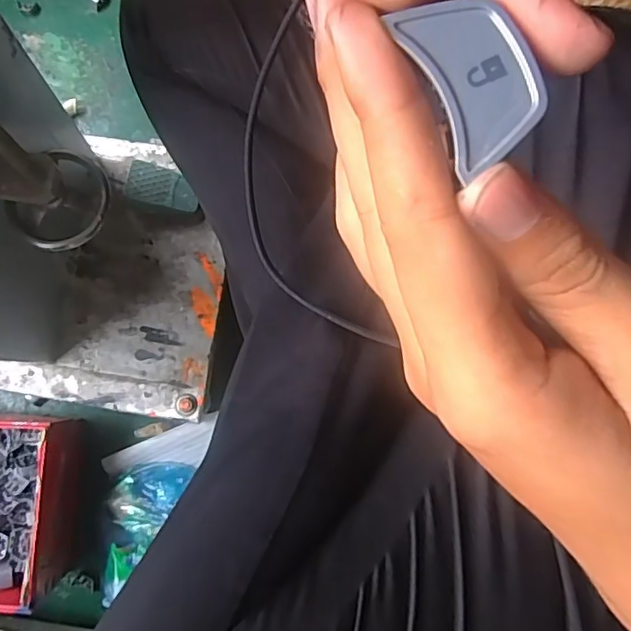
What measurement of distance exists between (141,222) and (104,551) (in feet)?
1.682

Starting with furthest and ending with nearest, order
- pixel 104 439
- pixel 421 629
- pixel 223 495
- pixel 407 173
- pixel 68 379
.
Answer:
pixel 104 439, pixel 68 379, pixel 223 495, pixel 421 629, pixel 407 173

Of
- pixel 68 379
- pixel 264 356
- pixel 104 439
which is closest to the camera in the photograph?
pixel 264 356

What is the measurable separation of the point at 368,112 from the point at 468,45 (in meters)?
0.024

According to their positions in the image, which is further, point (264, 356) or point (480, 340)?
point (264, 356)

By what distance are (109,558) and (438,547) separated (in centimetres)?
68.1

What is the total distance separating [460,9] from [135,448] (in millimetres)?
881

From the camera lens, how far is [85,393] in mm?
816

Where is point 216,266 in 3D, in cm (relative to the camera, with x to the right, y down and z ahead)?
(-15.8, -7.8, 85.7)

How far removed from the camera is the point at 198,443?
2.894 ft

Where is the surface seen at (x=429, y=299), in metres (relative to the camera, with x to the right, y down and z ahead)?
(0.023, -0.004, 0.122)

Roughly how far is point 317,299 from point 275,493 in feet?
0.465

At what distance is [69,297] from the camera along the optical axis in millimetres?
785

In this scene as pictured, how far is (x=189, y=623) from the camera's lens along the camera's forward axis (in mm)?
283

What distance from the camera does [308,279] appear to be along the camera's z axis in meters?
0.413

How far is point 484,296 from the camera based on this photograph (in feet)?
0.392

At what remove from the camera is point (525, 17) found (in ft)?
0.369

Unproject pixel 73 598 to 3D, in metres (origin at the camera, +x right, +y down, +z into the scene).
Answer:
(-0.375, 0.430, 0.859)

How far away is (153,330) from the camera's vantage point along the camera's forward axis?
821 mm

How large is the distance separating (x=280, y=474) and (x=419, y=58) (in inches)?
10.37

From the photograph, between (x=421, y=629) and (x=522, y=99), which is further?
(x=421, y=629)

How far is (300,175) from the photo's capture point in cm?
42.1

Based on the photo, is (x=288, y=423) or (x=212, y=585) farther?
(x=288, y=423)
